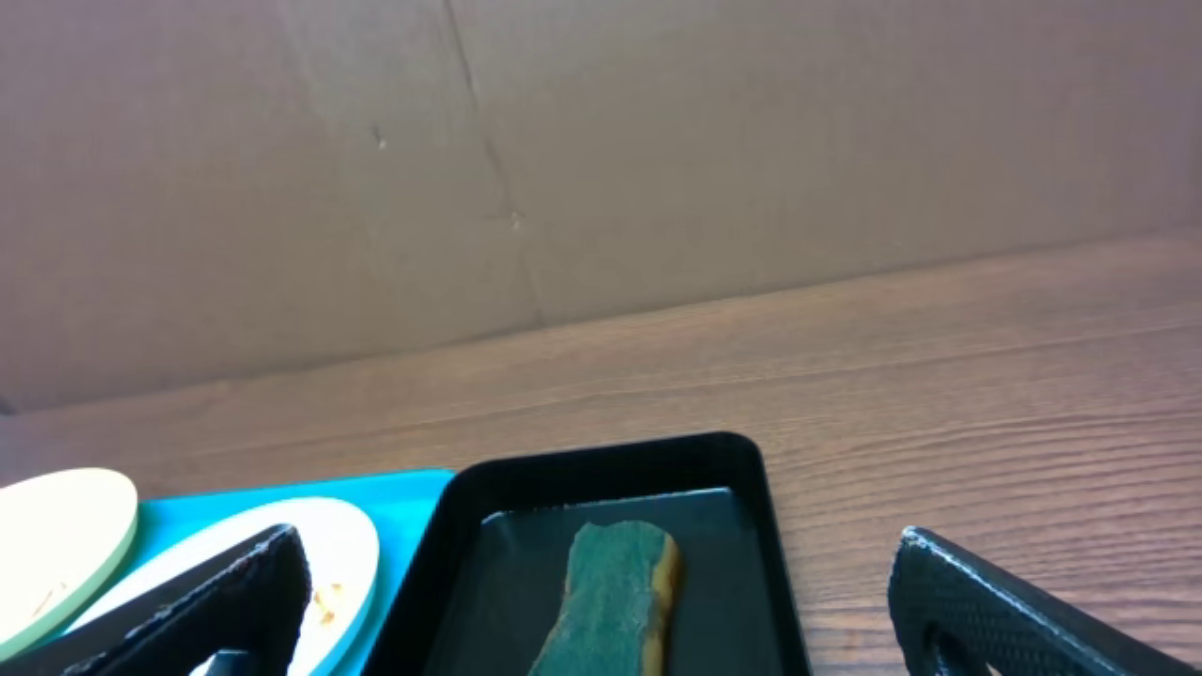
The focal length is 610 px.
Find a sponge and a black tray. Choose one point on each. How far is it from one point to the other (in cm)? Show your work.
Sponge: pixel (624, 556), depth ≈ 30.0 cm
Black tray: pixel (470, 622), depth ≈ 31.6 cm
Gap across the image ≈ 8.9 cm
Depth gap = 31.6 − 30.0 = 1.6 cm
Total distance = √(gap across the image² + depth gap²) = √(8.9² + 1.6²) = 9.0 cm
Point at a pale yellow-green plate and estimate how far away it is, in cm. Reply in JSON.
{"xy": [68, 509], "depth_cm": 47.2}
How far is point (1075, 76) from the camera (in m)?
0.499
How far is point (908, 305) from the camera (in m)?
0.528
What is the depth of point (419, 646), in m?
0.299
